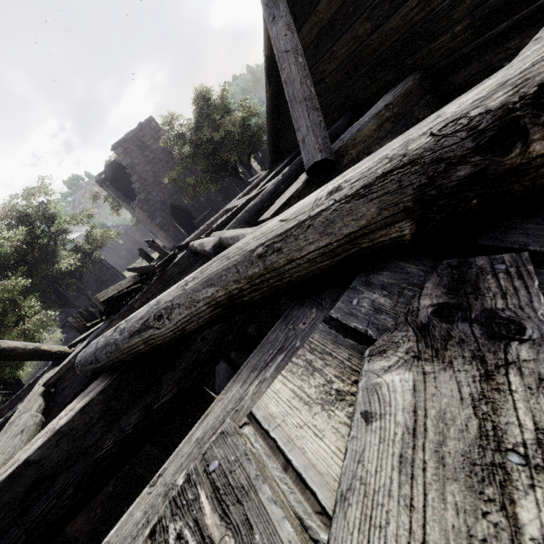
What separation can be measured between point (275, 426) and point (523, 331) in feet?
2.61

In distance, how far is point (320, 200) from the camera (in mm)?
1230

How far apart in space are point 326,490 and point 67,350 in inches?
368

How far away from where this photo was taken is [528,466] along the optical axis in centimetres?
54

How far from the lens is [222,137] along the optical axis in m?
15.7

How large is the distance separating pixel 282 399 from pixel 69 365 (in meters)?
7.09

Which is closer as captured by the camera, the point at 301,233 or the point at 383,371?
the point at 383,371

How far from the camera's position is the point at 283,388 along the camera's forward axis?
1059 millimetres

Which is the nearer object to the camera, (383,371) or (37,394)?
(383,371)

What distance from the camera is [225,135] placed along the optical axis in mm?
15352

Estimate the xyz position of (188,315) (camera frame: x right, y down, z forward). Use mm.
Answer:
(-577, 302, 1874)

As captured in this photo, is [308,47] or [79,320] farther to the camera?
[79,320]

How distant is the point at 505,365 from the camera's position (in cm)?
68

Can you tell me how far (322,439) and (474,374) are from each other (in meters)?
0.47

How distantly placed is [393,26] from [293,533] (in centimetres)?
662

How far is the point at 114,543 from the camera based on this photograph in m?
1.09

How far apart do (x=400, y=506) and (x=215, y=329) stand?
2.96 meters

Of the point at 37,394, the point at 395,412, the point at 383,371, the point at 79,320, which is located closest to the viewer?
the point at 395,412

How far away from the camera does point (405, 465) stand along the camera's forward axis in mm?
643

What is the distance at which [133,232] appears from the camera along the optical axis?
52531 millimetres

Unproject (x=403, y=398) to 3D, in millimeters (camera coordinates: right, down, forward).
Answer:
(363, 349, 752)

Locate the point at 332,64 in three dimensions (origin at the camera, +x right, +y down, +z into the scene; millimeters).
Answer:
(1322, -4522, 5918)

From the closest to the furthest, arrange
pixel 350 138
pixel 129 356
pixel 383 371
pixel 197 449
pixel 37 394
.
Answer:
pixel 383 371 < pixel 197 449 < pixel 129 356 < pixel 350 138 < pixel 37 394
